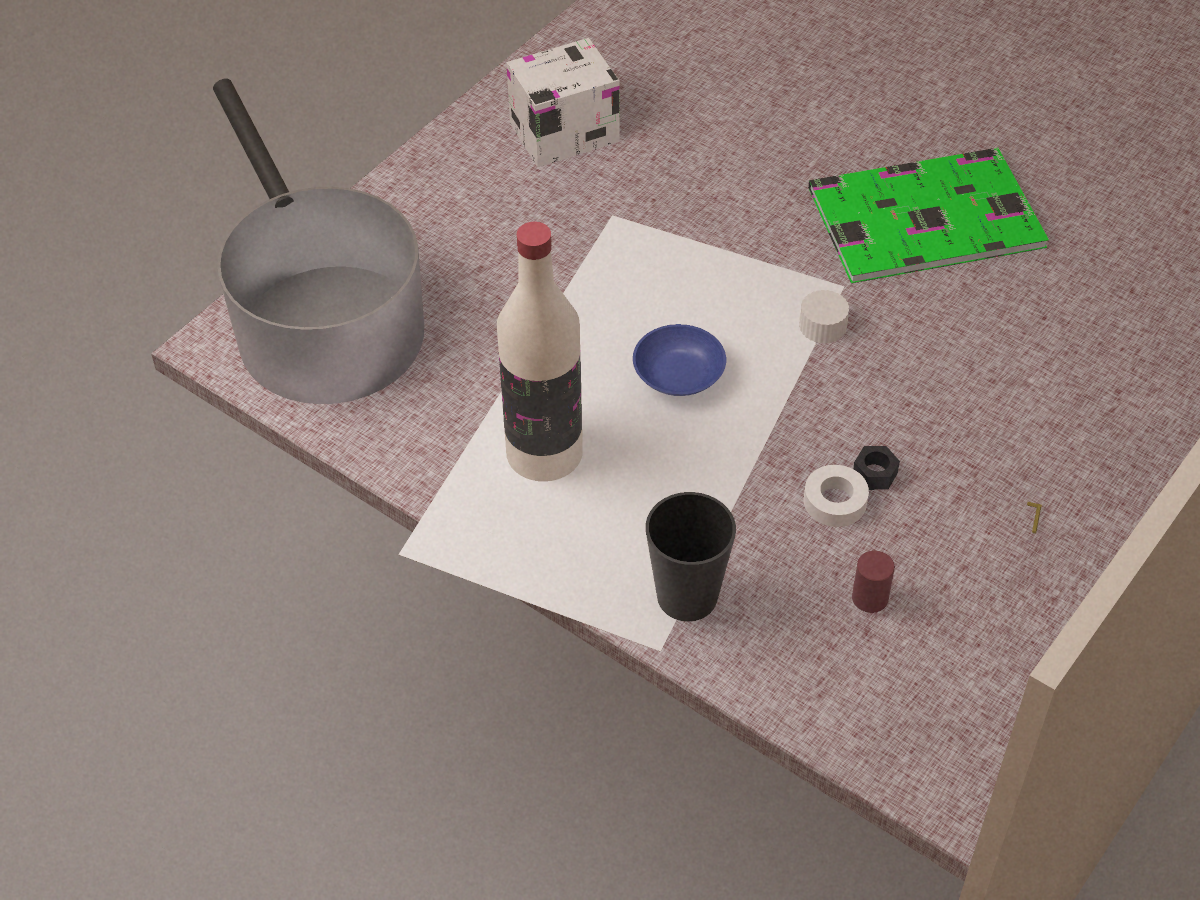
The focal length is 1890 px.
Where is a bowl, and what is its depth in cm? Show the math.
Location: (679, 359)
Endpoints: (633, 360), (725, 360)
Span in the image = 725 - 633 = 92 px
Physical span ~ 9.4 cm
Distance = focal length * physical span / span in the image = 1890 * 9.4 / 92 = 193.1 cm
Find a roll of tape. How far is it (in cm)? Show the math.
Location: (833, 509)
Endpoints: (804, 496), (867, 496)
Span in the image = 867 - 804 = 63 px
Physical span ~ 6.0 cm
Distance = focal length * physical span / span in the image = 1890 * 6.0 / 63 = 180.0 cm
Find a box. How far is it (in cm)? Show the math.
Location: (563, 101)
Endpoints: (510, 118), (618, 86)
Span in the image = sqrt((618 - 510)**2 + (118 - 86)**2) = 113 px
Physical span ~ 13.3 cm
Distance = focal length * physical span / span in the image = 1890 * 13.3 / 113 = 222.5 cm
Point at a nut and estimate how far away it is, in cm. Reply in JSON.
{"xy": [880, 459], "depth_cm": 185.5}
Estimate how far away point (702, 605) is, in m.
1.727
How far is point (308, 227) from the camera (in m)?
1.987
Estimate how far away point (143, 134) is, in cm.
335.6
